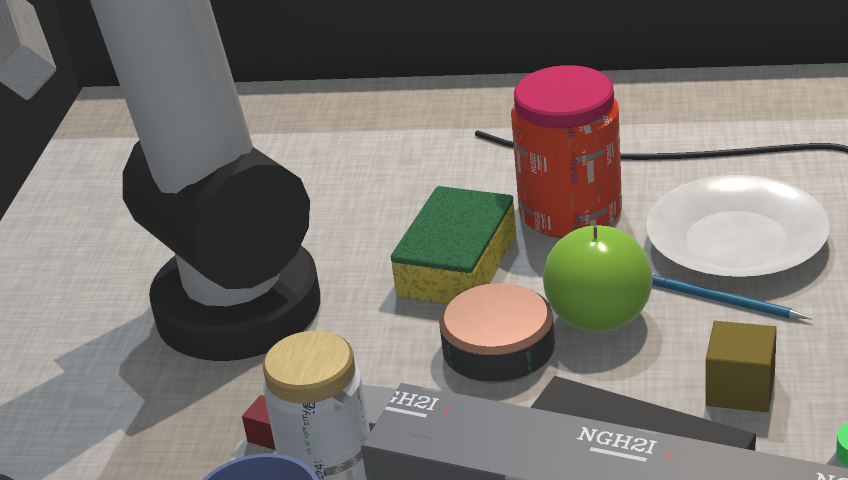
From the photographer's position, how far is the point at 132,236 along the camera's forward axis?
1336mm

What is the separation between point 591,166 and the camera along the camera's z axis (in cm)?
122.2

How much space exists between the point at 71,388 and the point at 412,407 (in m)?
0.437

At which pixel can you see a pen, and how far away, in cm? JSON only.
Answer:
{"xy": [727, 298], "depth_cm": 116.7}

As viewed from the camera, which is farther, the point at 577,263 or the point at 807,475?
the point at 577,263

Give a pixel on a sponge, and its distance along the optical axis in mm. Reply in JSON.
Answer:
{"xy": [453, 244], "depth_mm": 1204}

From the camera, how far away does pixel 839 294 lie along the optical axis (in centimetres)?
116.7

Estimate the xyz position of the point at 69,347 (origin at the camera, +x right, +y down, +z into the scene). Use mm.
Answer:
(-282, 86, 1212)

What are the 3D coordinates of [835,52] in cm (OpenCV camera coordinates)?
(39.7, -18.1, 146.8)

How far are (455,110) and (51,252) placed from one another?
40.2 cm

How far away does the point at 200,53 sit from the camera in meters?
1.059

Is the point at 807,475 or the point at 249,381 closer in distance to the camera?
the point at 807,475

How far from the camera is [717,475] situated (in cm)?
75.6

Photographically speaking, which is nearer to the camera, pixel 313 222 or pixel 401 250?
pixel 401 250

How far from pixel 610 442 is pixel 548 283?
14.24 inches

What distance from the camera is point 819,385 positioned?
1084mm

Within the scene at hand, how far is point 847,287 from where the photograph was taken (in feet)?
3.848

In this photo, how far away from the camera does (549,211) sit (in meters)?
1.248

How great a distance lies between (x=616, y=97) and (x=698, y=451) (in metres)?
0.721
